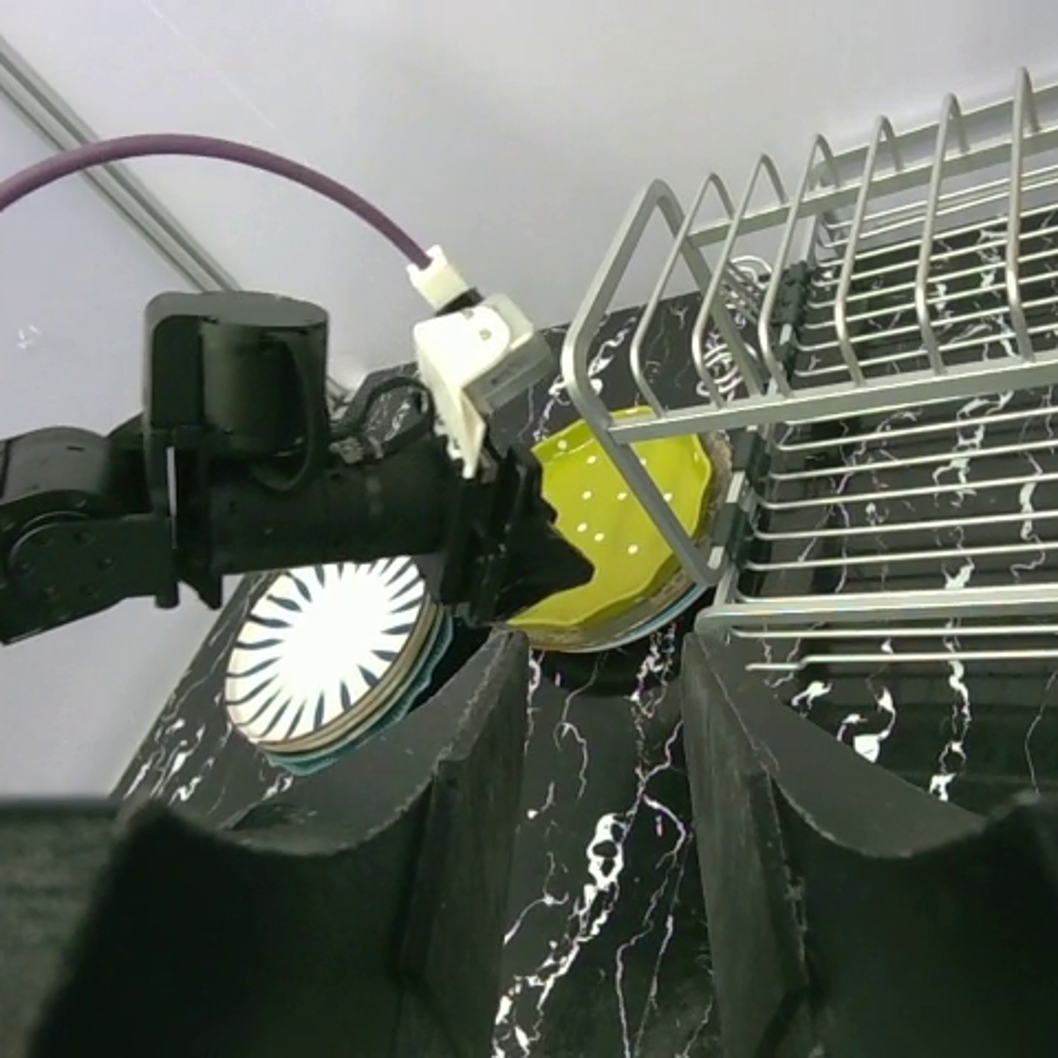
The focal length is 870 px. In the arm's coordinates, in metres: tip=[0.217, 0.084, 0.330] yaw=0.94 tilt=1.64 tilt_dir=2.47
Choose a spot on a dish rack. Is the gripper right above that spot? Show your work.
Dish rack: pixel (988, 364)
Spot straight below the gripper: below the picture
Gap right in the picture ≈ 0.092 m
Gap up in the picture ≈ 0.160 m
Picture right, in the arm's axes = (cos(yaw), sin(yaw)) = (cos(0.94), sin(0.94)) = (0.590, 0.808)
Picture up, in the arm's axes = (-sin(yaw), cos(yaw)) = (-0.808, 0.590)
Move = gap right × picture right + gap up × picture up = 0.092 × (0.590, 0.808) + 0.160 × (-0.808, 0.590) = (-0.075, 0.169) m
Goal = tip + move = (0.217, 0.084) + (-0.075, 0.169) = (0.142, 0.253) m
Length of the move = √((-0.075)² + 0.169²) = 0.185 m
Lined up (within 0.02 m)? 0.185 ≥ 0.02, so no
